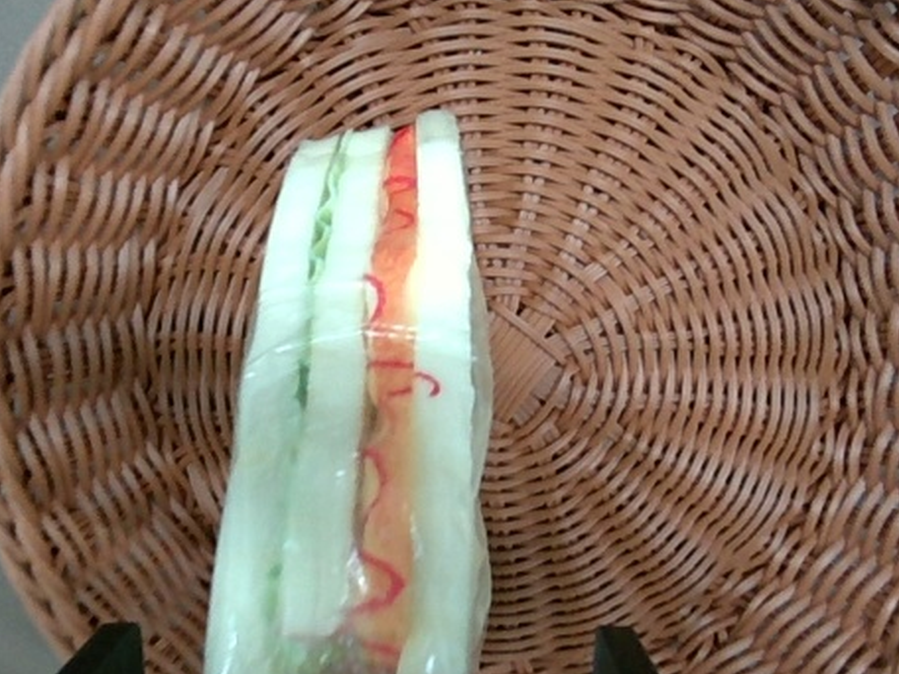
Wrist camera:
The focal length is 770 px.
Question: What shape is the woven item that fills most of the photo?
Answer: Round

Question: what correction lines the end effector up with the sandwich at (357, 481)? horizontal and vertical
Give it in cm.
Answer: 0.2 to the left and 3.7 up

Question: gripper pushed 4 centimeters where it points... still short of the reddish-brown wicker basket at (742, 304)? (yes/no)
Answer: Yes.

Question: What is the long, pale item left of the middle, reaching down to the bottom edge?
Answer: A wrapped sandwich

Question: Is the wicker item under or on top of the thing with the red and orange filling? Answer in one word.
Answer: Under

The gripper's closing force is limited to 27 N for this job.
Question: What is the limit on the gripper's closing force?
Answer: 27 N

